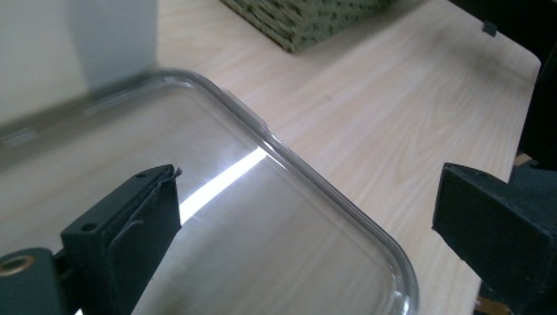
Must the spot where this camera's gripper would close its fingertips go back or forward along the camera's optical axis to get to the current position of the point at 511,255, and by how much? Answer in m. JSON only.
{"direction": "back", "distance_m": 0.054}

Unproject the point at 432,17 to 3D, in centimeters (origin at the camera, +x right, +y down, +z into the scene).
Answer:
(21.4, -19.4, 39.3)

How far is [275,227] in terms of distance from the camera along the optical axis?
15.2 centimetres

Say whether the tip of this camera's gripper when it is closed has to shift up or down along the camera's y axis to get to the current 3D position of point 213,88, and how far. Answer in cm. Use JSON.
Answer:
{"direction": "up", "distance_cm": 5.5}

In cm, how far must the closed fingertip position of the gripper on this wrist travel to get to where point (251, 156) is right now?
6.6

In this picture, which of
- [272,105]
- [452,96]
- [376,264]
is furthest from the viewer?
[452,96]

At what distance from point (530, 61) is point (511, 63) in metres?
0.056

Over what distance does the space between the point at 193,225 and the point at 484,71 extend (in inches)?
14.84

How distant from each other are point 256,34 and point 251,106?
0.291 feet

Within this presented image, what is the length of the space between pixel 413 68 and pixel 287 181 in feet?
0.692

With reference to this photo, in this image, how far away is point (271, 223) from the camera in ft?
0.500

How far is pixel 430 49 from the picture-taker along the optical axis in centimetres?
33.3

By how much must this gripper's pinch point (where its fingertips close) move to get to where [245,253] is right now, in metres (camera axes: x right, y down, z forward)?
(-0.026, 0.040, 0.026)

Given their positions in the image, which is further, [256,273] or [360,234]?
[360,234]

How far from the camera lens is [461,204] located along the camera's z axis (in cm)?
7.2

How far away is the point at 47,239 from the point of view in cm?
11.9

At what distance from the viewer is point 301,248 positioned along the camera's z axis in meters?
0.149

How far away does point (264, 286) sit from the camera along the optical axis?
0.436ft

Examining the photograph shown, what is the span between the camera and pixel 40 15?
11.5 centimetres

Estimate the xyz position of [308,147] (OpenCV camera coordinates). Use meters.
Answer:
(0.019, -0.007, 0.191)

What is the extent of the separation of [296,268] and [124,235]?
0.097m

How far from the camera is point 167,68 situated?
0.638ft

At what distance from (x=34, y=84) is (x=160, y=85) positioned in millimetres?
64

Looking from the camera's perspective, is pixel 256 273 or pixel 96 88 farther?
pixel 96 88

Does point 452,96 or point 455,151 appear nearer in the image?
point 455,151

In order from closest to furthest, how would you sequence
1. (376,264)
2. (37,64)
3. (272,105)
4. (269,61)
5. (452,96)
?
1. (37,64)
2. (376,264)
3. (272,105)
4. (269,61)
5. (452,96)

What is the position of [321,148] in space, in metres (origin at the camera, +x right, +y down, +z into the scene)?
(0.029, -0.006, 0.194)
